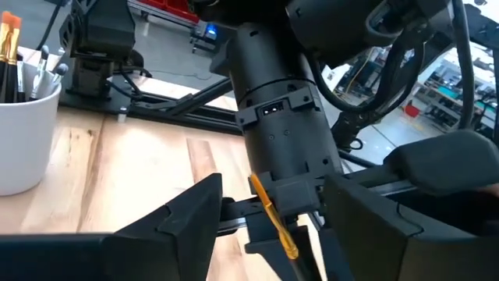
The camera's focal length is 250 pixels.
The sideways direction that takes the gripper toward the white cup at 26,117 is left.
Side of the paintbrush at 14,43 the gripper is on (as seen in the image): right
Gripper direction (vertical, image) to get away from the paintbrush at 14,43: down.
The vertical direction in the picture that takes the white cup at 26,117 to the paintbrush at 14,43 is up.
